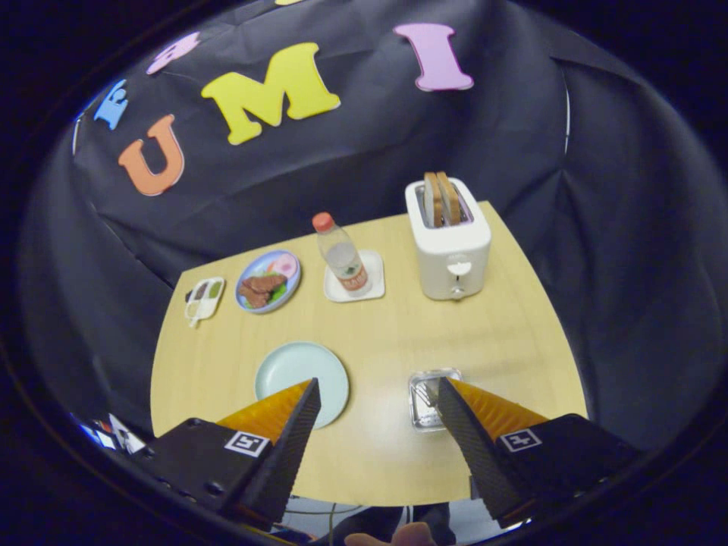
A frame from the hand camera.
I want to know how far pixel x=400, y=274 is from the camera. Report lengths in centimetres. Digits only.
54.6
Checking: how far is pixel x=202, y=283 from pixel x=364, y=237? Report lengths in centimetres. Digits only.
57.7
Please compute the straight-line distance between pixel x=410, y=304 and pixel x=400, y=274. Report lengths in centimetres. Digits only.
9.6
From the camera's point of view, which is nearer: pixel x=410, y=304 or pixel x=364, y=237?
pixel x=410, y=304
